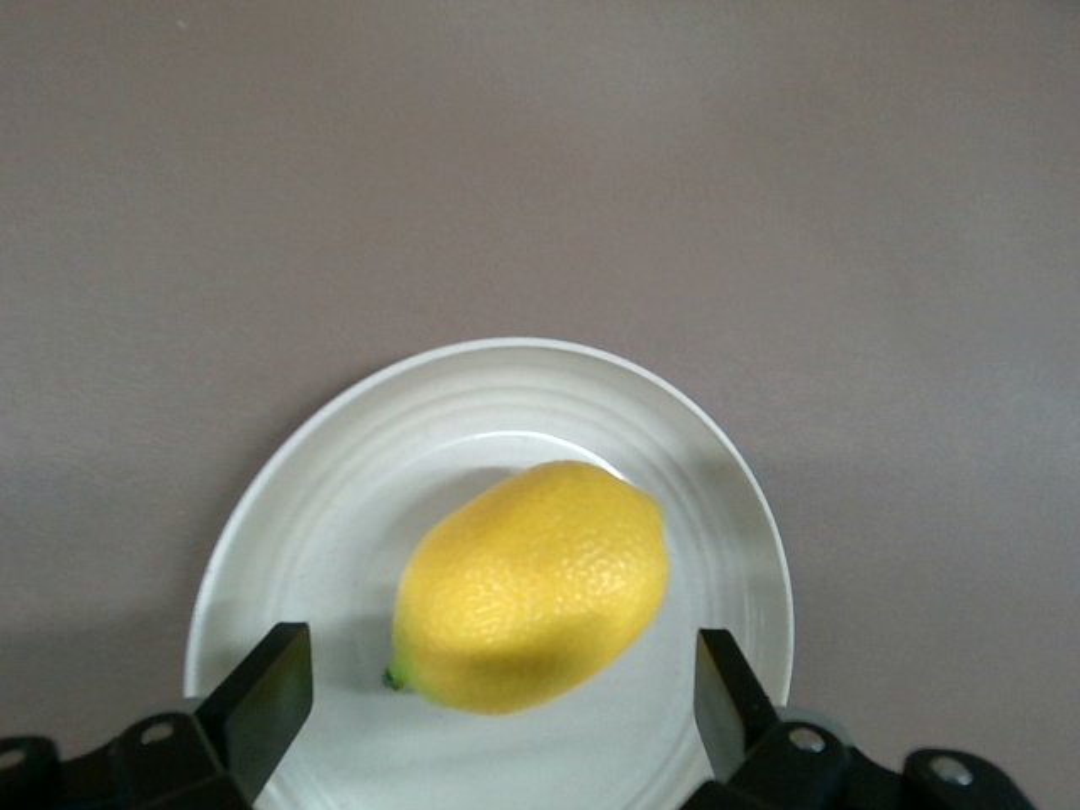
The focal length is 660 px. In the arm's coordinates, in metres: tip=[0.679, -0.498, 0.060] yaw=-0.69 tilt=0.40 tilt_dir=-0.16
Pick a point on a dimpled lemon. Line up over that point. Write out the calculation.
Dimpled lemon: at (542, 577)
Spot straight below the gripper: (502, 658)
Gap right in the image ≈ 0.010 m
Gap up in the image ≈ 0.020 m
Image right, in the arm's axes = (cos(yaw), sin(yaw)) = (cos(-0.69), sin(-0.69)) = (0.771, -0.637)
Image up, in the arm's axes = (-sin(yaw), cos(yaw)) = (0.637, 0.771)
Move = gap right * image right + gap up * image up = 0.010 * (0.771, -0.637) + 0.020 * (0.637, 0.771) = (0.020, 0.009) m
Goal = tip + move = (0.679, -0.498) + (0.020, 0.009) = (0.699, -0.489) m
Length of the move = sqrt(0.020^2 + 0.009^2) = 0.022 m
Lined up before the move (within 0.02 m)? 0.022 >= 0.02, so no
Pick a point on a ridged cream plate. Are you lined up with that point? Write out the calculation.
Ridged cream plate: at (321, 535)
Spot straight below the gripper: (502, 658)
Gap right in the image ≈ -0.043 m
Gap up in the image ≈ 0.029 m
Image right, in the arm's axes = (cos(yaw), sin(yaw)) = (cos(-0.69), sin(-0.69)) = (0.771, -0.637)
Image up, in the arm's axes = (-sin(yaw), cos(yaw)) = (0.637, 0.771)
Move = gap right * image right + gap up * image up = -0.043 * (0.771, -0.637) + 0.029 * (0.637, 0.771) = (-0.015, 0.050) m
Goal = tip + move = (0.679, -0.498) + (-0.015, 0.050) = (0.664, -0.448) m
Length of the move = sqrt((-0.015)^2 + 0.050^2) = 0.052 m
Lined up (within 0.02 m)? 0.052 >= 0.02, so no
